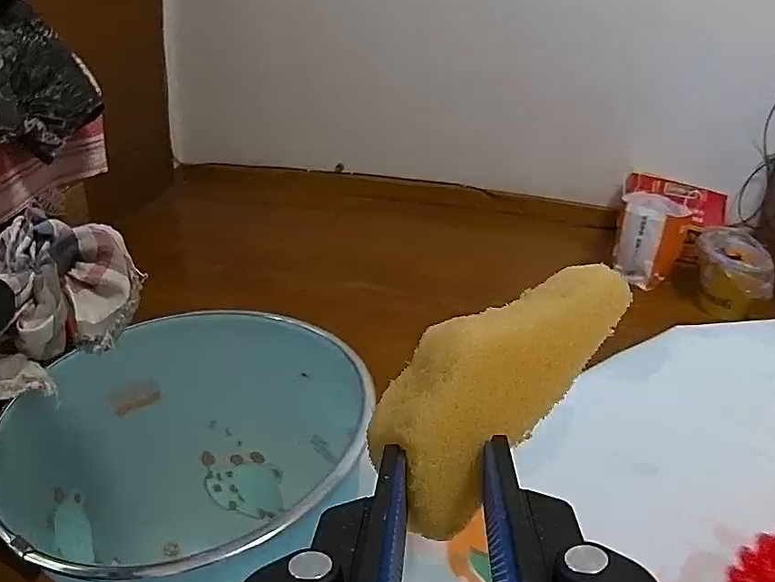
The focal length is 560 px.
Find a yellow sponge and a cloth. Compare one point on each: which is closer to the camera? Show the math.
Yellow sponge: pixel (482, 375), depth: about 12.3 cm
Cloth: pixel (73, 281), depth: about 19.2 cm
Depths: 12.3 < 19.2
Closer: yellow sponge
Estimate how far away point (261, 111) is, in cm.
204.9
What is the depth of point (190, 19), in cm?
185.3
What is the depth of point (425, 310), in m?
1.489
